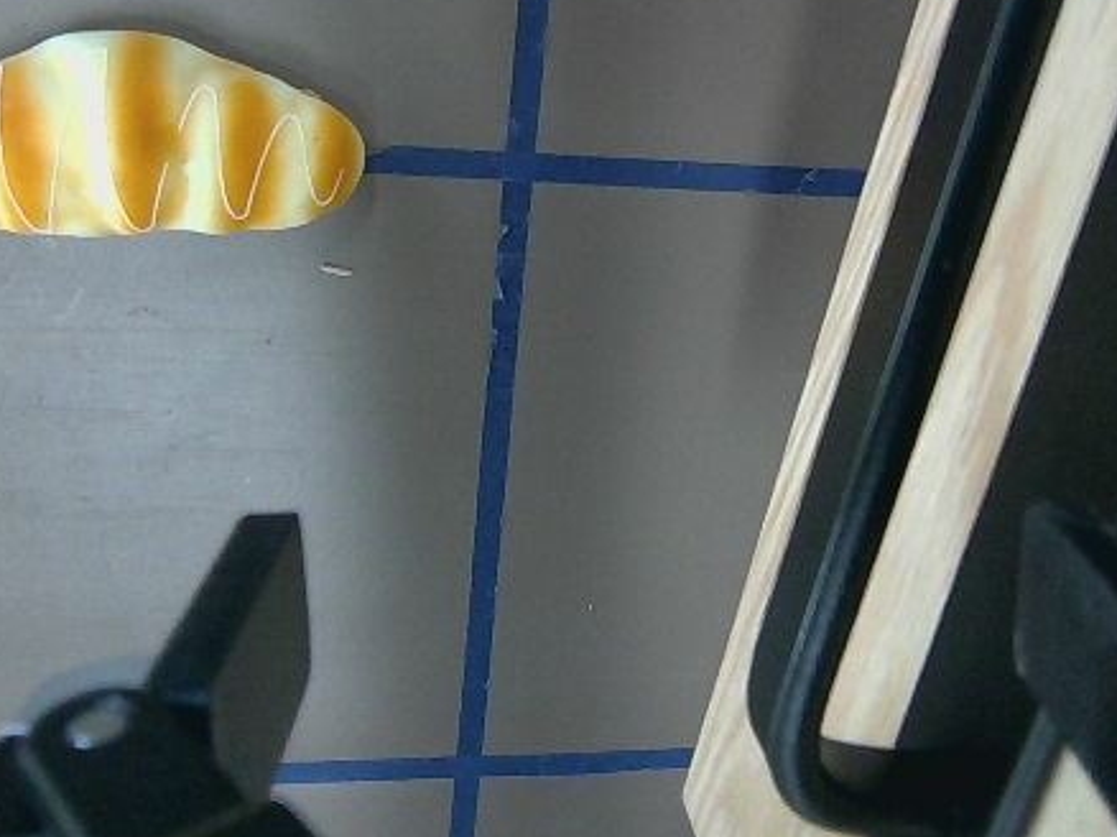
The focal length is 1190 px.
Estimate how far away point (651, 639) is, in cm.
43.5
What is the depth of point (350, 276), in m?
0.38
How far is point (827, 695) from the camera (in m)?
0.16
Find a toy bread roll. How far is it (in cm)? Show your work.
Position in the image: (100, 131)
Edge pixels: (119, 31), (119, 233)
Span in pixels = 233 - 31 = 202 px
Real span ≈ 5.5 cm
Distance = focal length · real span / span in pixels = 1190 · 5.5 / 202 = 32.4 cm
